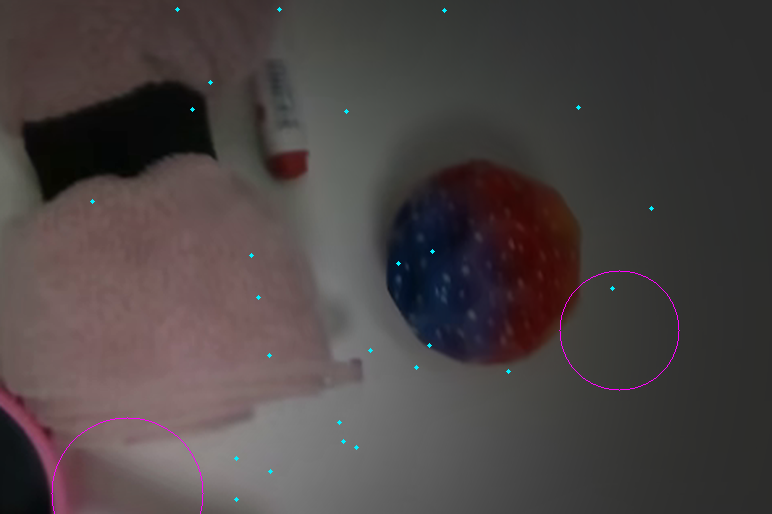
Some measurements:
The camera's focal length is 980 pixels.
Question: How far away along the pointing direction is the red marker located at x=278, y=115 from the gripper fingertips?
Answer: About 23.6 cm

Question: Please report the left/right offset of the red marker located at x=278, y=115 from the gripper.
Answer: Left 3.4 cm

